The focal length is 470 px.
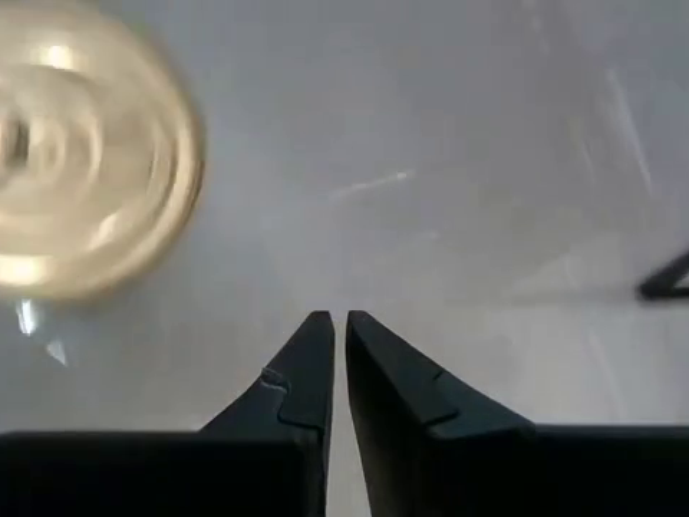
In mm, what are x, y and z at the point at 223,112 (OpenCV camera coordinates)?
(-47, -57, 178)

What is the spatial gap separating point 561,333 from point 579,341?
12mm

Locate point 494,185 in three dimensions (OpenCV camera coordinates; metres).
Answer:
(0.073, -0.035, 0.234)

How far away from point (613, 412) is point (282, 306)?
0.613ft

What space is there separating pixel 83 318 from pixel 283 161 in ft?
0.308

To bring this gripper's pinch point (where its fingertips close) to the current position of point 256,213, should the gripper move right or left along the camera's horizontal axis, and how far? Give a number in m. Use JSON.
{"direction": "left", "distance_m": 0.035}

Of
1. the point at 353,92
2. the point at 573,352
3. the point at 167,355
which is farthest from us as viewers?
the point at 573,352

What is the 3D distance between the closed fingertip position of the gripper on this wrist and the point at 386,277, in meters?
0.093

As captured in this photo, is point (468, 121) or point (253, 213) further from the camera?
point (468, 121)

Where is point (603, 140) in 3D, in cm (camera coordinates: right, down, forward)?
(14.6, -6.7, 27.6)

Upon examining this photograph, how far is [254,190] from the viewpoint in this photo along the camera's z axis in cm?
17.9

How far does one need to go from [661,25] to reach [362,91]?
23.8 centimetres

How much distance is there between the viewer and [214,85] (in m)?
0.178

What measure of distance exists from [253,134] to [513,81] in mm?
148

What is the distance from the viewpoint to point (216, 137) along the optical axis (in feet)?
0.576

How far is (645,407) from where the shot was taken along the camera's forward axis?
260 millimetres

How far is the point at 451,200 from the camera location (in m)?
0.222

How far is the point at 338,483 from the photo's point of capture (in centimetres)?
17.9

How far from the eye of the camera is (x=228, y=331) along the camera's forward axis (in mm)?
168

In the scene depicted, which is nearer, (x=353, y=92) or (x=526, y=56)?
(x=353, y=92)

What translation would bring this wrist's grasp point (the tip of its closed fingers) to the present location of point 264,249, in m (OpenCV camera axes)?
(-0.032, -0.022, 0.068)

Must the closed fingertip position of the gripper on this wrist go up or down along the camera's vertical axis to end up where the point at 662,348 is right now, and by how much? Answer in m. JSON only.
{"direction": "down", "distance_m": 0.031}

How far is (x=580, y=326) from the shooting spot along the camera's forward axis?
0.812 feet

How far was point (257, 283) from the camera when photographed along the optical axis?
0.575 feet

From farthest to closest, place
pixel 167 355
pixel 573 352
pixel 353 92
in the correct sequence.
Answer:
1. pixel 573 352
2. pixel 353 92
3. pixel 167 355

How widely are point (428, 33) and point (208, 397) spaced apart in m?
0.193

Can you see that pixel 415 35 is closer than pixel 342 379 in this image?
No
